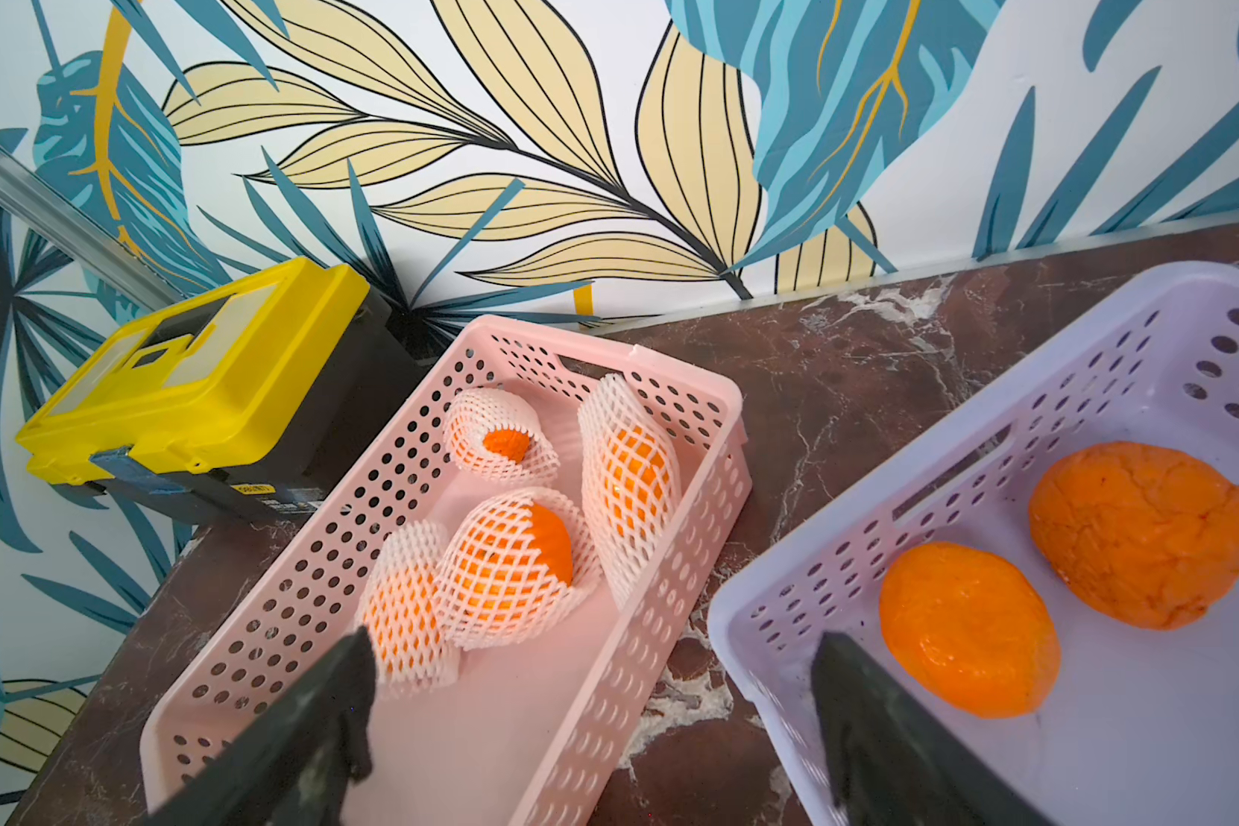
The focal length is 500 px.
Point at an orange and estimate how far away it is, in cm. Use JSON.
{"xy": [966, 622], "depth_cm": 20.3}
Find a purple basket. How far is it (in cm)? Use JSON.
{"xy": [1170, 730], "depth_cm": 19.4}
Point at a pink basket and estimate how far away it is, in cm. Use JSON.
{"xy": [504, 746], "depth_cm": 29.2}
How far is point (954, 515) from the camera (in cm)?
24.8
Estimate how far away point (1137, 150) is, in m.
0.308
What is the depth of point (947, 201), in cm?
35.4
